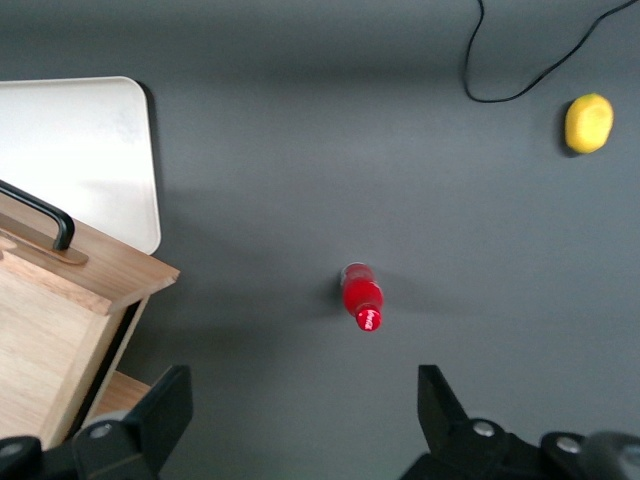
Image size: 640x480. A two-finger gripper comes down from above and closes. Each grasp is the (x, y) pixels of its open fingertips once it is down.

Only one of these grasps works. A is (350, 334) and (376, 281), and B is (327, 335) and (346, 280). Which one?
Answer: A

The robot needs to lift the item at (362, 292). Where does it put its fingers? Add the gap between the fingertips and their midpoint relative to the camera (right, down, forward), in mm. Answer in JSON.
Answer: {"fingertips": [[344, 314], [387, 298]], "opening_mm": 53, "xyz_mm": [49, 76, 448]}

